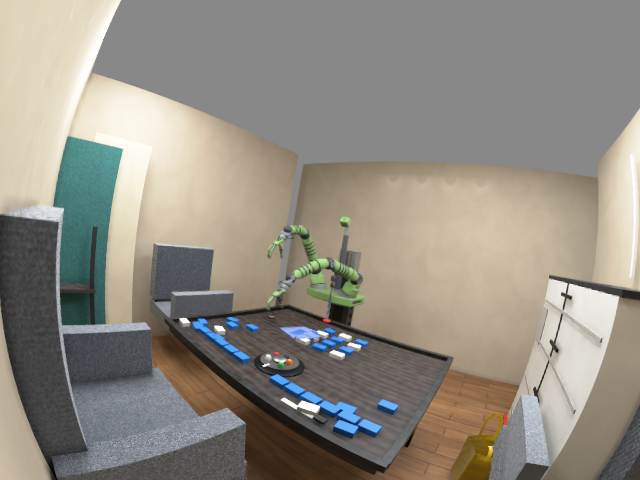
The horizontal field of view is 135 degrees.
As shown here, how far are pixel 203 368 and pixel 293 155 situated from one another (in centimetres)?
313.4

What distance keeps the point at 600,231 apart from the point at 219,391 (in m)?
3.790

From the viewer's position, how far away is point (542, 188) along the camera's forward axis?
242.2cm

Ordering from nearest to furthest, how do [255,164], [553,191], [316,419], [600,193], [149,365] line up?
1. [316,419]
2. [149,365]
3. [600,193]
4. [553,191]
5. [255,164]

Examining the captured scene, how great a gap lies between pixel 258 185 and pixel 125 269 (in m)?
2.021

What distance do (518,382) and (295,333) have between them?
284.2cm

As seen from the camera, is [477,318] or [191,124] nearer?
[191,124]

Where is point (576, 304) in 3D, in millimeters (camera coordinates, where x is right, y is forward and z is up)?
(1316, 929, -331)

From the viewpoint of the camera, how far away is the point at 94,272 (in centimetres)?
169.0

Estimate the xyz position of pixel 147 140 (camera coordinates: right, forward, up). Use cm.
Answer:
(-174.2, 224.5, 100.5)

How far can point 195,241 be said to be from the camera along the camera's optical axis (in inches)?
114.08

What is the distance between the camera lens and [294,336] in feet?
5.578

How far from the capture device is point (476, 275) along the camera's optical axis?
286.6 centimetres

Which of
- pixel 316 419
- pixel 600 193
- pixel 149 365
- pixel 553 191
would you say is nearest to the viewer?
pixel 316 419

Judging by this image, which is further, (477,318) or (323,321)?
(477,318)

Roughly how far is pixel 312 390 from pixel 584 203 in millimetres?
3434

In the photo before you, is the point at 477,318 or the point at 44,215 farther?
the point at 477,318

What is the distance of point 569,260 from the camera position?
217.6 centimetres

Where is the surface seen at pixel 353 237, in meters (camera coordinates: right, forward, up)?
(0.484, 3.920, 0.036)

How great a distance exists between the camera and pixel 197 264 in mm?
2578

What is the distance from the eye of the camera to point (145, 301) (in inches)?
96.44

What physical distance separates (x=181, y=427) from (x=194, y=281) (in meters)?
2.232

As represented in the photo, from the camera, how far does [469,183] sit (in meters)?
2.988
